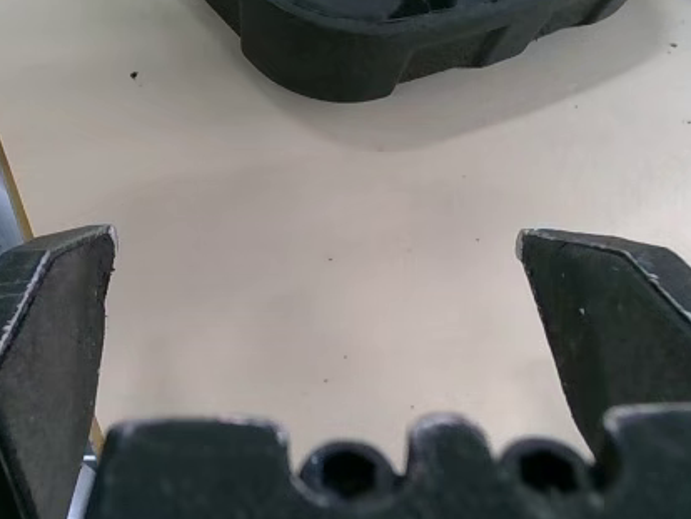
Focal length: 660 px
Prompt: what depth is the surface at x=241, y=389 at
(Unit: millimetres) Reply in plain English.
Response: In camera coordinates, the surface at x=241, y=389 has a depth of 122 mm.

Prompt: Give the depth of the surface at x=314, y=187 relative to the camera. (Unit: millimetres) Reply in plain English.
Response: In this image, the depth of the surface at x=314, y=187 is roughly 151 mm.

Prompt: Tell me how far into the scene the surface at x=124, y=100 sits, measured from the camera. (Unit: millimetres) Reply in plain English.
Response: By my estimate, the surface at x=124, y=100 is 154 mm from the camera.

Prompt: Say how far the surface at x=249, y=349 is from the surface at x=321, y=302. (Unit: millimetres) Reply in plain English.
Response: Between the surface at x=249, y=349 and the surface at x=321, y=302, the distance is 18 mm.

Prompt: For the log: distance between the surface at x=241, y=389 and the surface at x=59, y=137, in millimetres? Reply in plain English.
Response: Measured in 3D, the distance from the surface at x=241, y=389 to the surface at x=59, y=137 is 73 mm.

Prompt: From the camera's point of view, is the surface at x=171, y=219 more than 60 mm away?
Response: Yep.

